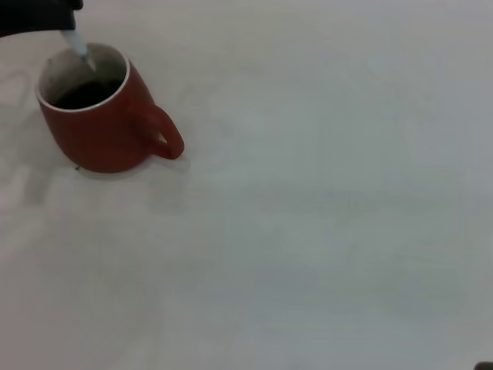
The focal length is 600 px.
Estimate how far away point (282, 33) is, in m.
0.665
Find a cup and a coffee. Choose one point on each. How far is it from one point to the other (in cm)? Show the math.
Cup: at (106, 136), depth ≈ 51.6 cm
Coffee: at (86, 94), depth ≈ 54.7 cm
Difference across the image ≈ 5.1 cm
Depth difference = 54.7 - 51.6 = 3.1 cm
Straight-line distance = sqrt(difference across the image^2 + depth difference^2) = sqrt(5.1^2 + 3.1^2) = 6.0 cm
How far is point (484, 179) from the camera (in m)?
0.567
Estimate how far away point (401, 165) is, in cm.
57.6
